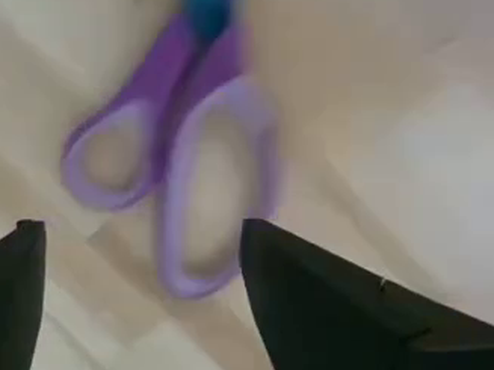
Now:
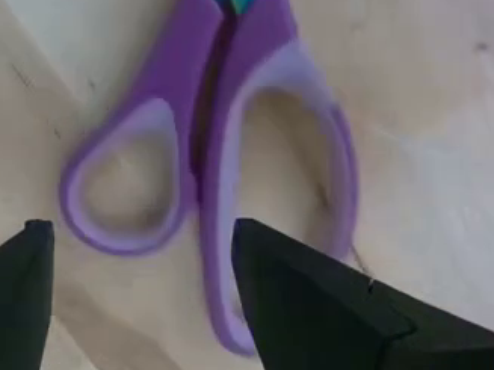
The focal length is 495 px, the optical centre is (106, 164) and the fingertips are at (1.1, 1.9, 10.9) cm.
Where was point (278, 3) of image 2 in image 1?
[231, 48]
